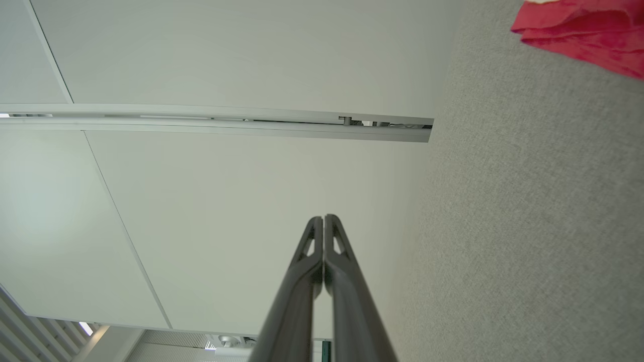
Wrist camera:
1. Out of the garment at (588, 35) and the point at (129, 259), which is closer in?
The garment at (588, 35) is the nearer one.
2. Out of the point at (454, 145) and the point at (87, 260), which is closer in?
The point at (454, 145) is the nearer one.
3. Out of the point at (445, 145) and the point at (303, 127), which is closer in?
The point at (445, 145) is the nearer one.
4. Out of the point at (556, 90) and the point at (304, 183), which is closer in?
The point at (556, 90) is the nearer one.
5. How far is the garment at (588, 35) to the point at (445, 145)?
Approximately 19.6 cm.
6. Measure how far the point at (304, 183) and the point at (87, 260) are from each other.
My estimate is 85.0 cm.
